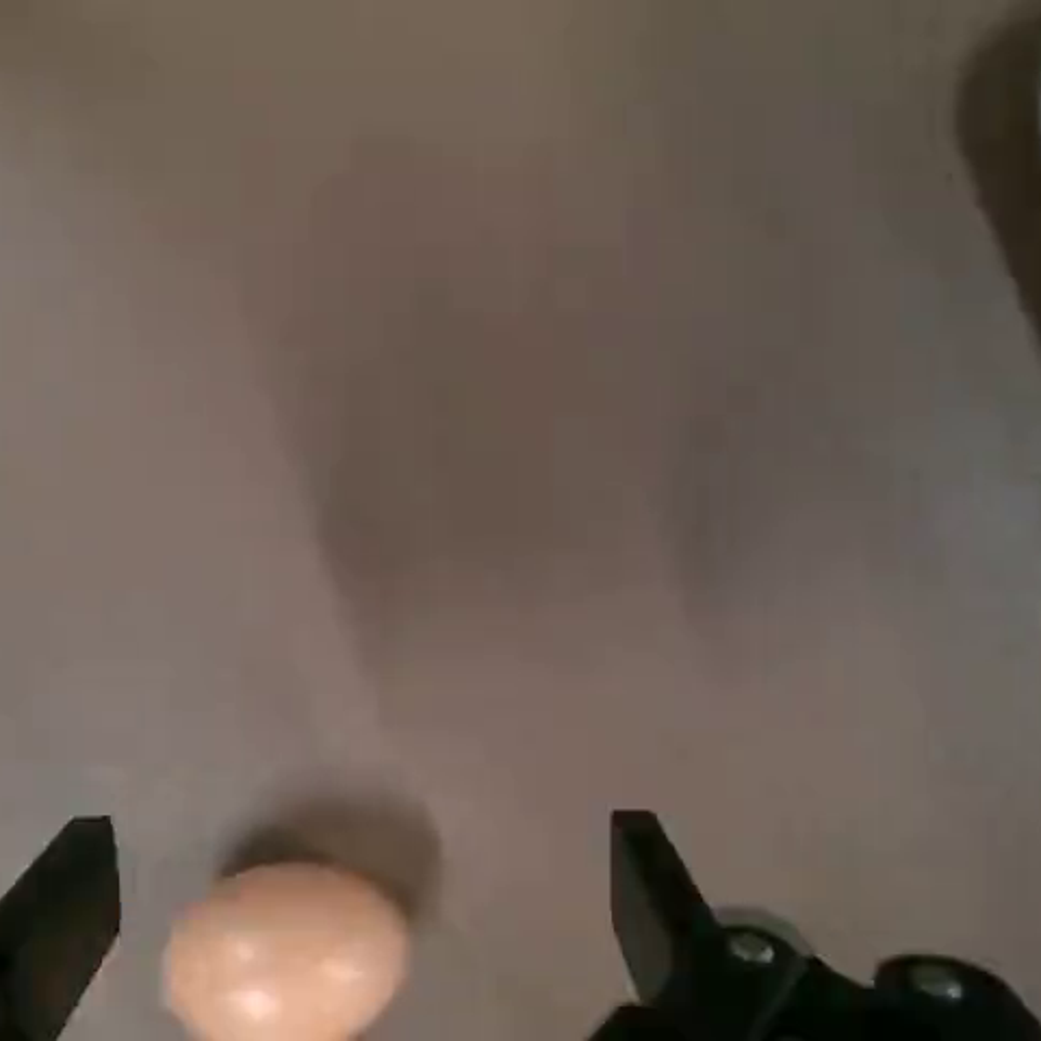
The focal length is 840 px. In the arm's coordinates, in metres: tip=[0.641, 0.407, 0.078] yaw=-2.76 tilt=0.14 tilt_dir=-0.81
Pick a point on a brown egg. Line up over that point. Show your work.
Brown egg: pixel (296, 948)
Where the gripper would land: (398, 732)
Error right in the picture ≈ -0.022 m
Error up in the picture ≈ -0.042 m
Picture right, in the arm's axes = (cos(yaw), sin(yaw)) = (cos(-2.76), sin(-2.76)) = (-0.928, -0.372)
Picture up, in the arm's axes = (-sin(yaw), cos(yaw)) = (0.372, -0.928)
Move = error right * picture right + error up * picture up = -0.022 * (-0.928, -0.372) + (-0.042) * (0.372, -0.928) = (0.005, 0.047) m
Goal = tip + move = (0.641, 0.407) + (0.005, 0.047) = (0.646, 0.454) m
Distance to move = sqrt(0.005^2 + 0.047^2) = 0.047 m
Lined up before the move (within 0.02 m)? 0.047 >= 0.02, so no
